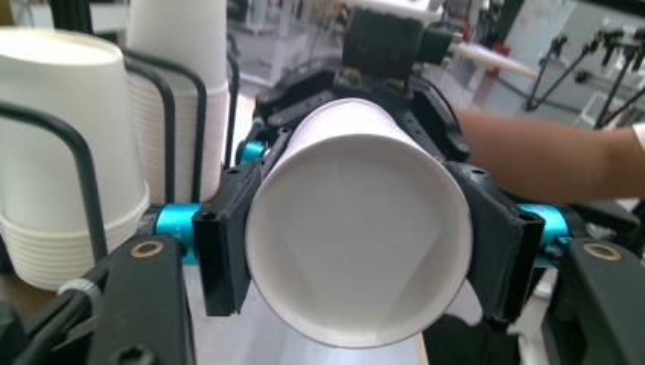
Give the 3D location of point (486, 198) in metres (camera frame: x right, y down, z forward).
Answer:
(0.042, 0.004, 0.086)

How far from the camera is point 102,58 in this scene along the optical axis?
159mm

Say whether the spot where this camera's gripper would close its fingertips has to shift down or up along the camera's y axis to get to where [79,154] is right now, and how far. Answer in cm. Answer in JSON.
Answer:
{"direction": "up", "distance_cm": 1.9}

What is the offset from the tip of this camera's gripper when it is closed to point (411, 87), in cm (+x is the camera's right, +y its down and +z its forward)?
(4.6, -6.7, 9.2)

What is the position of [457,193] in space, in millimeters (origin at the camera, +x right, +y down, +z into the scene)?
(34, 3, 83)

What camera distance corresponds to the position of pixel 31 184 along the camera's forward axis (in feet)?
0.52

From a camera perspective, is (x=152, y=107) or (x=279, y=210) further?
(x=152, y=107)

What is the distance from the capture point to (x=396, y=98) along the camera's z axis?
0.651ft

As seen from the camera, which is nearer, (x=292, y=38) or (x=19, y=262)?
(x=19, y=262)

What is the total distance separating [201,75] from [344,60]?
4.06 inches

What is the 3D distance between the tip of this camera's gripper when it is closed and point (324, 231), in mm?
29

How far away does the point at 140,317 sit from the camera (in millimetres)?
54

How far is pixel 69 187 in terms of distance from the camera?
164 mm

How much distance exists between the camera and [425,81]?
21.2 cm

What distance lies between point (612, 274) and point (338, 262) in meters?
0.06

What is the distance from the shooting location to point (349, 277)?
0.09m

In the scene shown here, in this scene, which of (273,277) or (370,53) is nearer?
(273,277)

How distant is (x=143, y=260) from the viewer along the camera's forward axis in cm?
6.8

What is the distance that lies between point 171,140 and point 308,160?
0.16 metres

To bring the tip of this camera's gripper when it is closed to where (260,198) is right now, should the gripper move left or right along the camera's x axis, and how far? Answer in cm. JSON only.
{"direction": "left", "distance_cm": 2.5}

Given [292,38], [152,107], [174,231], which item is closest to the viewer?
[174,231]

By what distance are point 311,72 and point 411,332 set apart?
0.16 meters

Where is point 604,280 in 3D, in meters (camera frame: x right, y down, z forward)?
(0.052, 0.018, 0.061)

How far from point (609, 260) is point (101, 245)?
19.9 centimetres

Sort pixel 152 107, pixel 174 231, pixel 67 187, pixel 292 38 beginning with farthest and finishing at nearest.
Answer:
1. pixel 292 38
2. pixel 152 107
3. pixel 67 187
4. pixel 174 231

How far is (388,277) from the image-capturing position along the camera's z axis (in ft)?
0.29

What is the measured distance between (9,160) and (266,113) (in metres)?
0.12
